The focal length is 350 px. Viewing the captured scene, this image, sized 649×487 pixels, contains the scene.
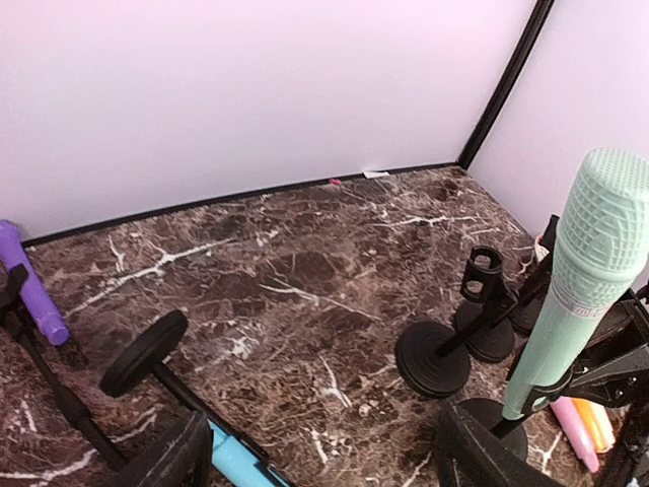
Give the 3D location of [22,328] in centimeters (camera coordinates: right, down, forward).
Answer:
(-32.3, 9.2, 28.2)

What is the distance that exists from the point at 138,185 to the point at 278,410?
0.371 metres

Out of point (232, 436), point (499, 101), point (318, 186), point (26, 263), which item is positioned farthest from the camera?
point (499, 101)

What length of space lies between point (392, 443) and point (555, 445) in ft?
0.892

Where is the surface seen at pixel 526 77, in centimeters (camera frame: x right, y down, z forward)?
(52.7, -41.7, 69.0)

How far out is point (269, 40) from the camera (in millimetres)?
414

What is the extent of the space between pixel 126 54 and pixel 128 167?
0.167 metres

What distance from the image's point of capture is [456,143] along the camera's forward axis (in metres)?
0.847

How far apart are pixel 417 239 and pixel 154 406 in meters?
0.484

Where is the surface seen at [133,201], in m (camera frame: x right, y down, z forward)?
(-0.281, -0.067, 0.483)

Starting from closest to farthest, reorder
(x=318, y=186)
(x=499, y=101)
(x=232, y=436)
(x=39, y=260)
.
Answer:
(x=232, y=436) < (x=39, y=260) < (x=318, y=186) < (x=499, y=101)

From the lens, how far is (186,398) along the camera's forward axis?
292 millimetres

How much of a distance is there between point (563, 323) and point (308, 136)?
0.517 metres

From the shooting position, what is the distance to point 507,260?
62.9 centimetres

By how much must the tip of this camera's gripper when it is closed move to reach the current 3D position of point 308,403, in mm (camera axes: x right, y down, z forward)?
(-10, 121, 266)

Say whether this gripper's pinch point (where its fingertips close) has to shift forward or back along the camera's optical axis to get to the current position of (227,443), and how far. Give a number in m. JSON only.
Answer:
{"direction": "forward", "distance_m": 0.162}

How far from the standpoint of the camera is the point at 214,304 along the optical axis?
0.416 metres

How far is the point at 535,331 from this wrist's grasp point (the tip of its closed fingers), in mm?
144

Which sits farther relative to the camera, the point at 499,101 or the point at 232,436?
the point at 499,101

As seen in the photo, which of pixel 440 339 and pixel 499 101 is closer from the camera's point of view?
pixel 440 339

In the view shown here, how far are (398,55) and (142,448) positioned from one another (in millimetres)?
674

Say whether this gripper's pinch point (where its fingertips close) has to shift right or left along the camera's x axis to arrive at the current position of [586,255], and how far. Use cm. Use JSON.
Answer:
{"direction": "right", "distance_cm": 10.1}

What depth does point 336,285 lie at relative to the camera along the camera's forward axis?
48.4 centimetres

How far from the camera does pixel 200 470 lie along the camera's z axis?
8.2cm

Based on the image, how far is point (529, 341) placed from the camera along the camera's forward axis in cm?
17.9

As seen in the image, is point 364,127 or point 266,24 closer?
point 266,24

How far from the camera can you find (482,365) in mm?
442
